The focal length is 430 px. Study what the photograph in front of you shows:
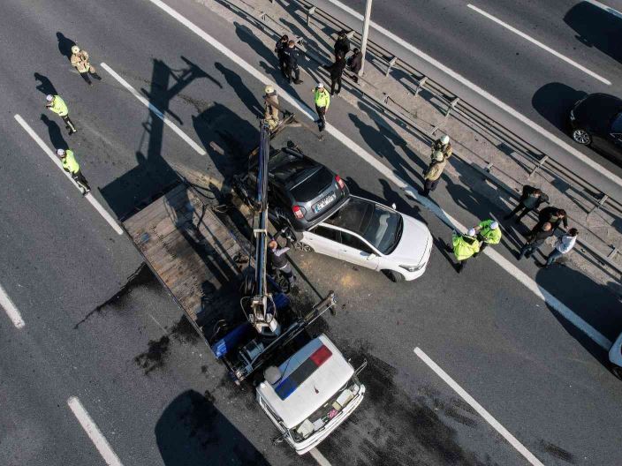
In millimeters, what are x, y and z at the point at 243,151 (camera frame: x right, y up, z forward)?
(-2308, 2789, 14549)

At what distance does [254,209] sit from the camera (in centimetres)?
1092

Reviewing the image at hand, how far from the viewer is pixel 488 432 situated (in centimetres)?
1072

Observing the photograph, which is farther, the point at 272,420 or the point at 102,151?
the point at 102,151

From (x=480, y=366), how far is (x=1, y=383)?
1280cm

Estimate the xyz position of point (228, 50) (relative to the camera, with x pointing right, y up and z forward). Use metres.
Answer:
(-3.18, 7.02, 16.40)

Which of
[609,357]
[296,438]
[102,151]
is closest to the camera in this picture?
[296,438]

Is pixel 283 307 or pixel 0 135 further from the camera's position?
pixel 0 135

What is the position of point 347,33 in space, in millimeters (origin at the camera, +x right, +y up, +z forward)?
(1331, 7282, 15579)

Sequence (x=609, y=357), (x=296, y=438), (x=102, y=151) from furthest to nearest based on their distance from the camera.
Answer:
(x=102, y=151), (x=609, y=357), (x=296, y=438)

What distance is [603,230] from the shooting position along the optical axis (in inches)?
513

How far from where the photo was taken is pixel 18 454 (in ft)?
34.7

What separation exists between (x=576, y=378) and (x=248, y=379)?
8567 mm

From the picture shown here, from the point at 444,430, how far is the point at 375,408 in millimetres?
1757

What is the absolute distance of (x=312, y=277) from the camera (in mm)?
12604

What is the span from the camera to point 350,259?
1219 centimetres

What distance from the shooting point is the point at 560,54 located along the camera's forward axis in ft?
53.7

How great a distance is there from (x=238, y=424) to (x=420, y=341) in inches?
207

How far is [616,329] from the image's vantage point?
11.9 metres

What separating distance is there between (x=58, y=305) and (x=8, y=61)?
10.8 m

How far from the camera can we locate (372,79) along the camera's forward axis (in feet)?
51.1

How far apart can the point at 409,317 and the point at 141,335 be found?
7503 mm

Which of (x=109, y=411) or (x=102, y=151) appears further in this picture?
(x=102, y=151)
